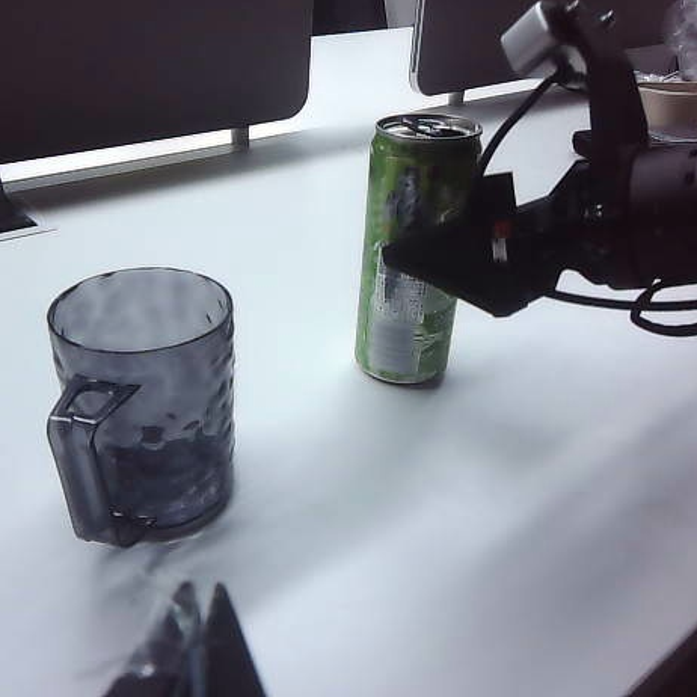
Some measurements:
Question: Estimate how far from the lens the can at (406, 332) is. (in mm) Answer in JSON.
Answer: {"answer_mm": 380}

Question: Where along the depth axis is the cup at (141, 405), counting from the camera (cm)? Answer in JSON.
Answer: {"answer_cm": 25.6}

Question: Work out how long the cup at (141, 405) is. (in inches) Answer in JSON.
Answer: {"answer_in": 4.6}

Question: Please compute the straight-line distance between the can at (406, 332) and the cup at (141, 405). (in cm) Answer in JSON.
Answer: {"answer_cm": 17.9}

